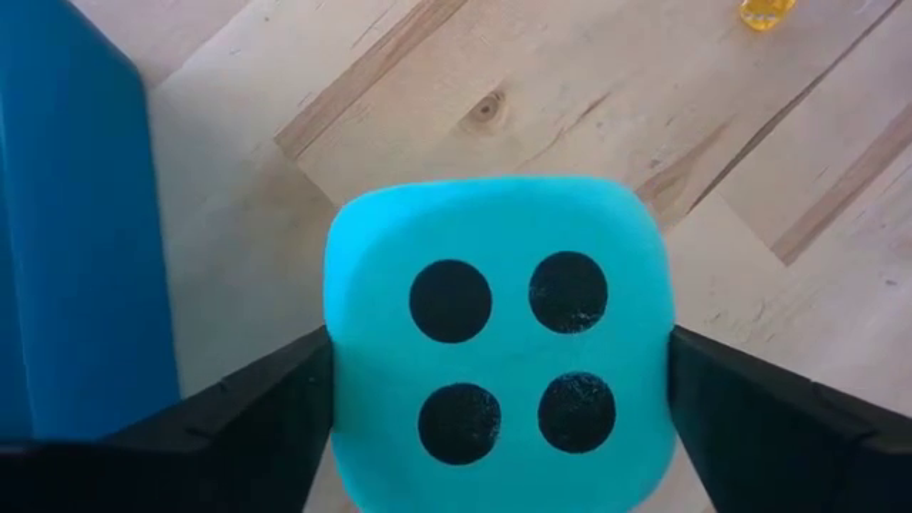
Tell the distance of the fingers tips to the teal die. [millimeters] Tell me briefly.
About 13 mm from the teal die.
